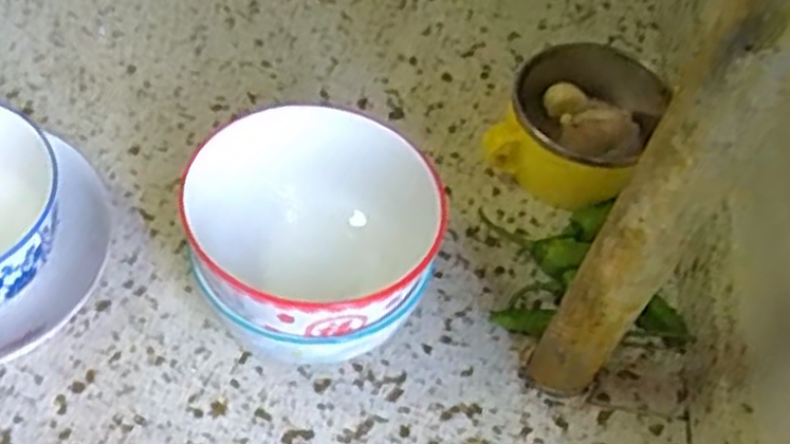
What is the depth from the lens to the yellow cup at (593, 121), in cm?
52.0
